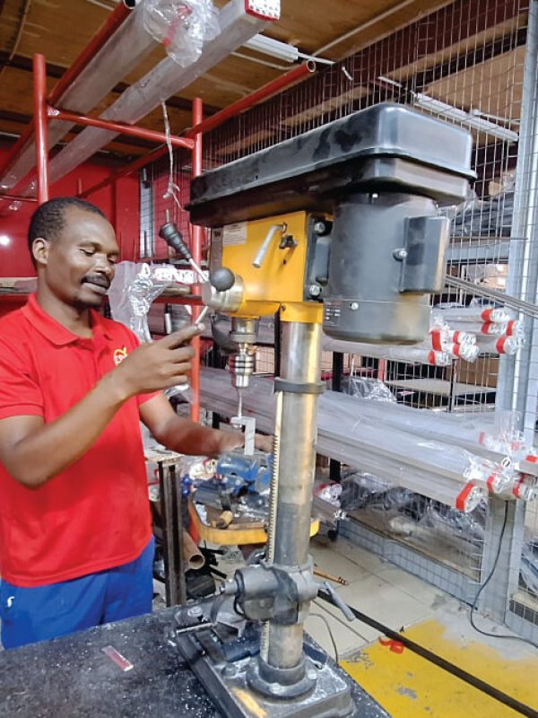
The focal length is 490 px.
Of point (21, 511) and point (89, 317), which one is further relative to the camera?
point (89, 317)

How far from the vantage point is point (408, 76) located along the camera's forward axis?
109 inches

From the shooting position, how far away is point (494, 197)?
2.38 metres

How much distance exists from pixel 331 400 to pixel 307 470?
2.00m

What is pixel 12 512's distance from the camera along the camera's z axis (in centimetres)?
102

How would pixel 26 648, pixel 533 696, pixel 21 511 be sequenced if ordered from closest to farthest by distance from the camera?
pixel 26 648 → pixel 21 511 → pixel 533 696

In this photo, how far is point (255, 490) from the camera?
169 cm

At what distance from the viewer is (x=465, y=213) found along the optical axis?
2.44m

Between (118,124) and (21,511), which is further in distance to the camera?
(118,124)

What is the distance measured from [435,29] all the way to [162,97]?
1456 mm

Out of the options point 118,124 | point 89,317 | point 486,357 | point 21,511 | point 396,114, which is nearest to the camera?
point 396,114

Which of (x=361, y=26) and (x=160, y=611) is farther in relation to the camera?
(x=361, y=26)

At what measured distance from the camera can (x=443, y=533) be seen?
2605mm

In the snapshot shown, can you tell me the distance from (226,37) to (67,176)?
11.6ft

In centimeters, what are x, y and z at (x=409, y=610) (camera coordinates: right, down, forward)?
(63, 113, 221)

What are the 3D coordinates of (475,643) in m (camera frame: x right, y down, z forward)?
(0.84, 1.15, 2.00)

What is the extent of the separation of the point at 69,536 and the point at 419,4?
8.10ft

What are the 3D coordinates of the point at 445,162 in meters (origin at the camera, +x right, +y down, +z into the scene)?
(0.18, -0.20, 0.51)

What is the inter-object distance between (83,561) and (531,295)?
1.94 m

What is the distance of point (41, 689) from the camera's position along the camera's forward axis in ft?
2.01

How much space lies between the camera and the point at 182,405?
316 cm

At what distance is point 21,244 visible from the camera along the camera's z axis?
13.8ft

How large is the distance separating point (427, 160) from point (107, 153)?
451 centimetres
